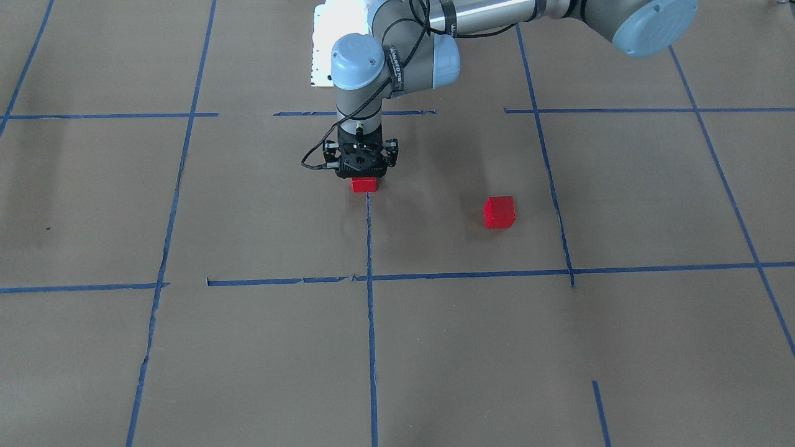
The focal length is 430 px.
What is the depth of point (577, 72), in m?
1.075
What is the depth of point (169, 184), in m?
0.899
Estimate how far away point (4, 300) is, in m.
0.781
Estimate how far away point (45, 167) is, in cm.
89.4
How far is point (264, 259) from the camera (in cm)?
84.4
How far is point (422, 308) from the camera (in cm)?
81.5
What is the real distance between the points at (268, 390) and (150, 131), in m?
0.630
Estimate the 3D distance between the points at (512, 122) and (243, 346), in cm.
75.2
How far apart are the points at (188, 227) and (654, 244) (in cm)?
95.4
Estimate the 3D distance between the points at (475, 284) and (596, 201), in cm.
33.4
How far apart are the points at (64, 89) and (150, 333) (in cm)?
62.9
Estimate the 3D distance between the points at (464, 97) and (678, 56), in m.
0.597
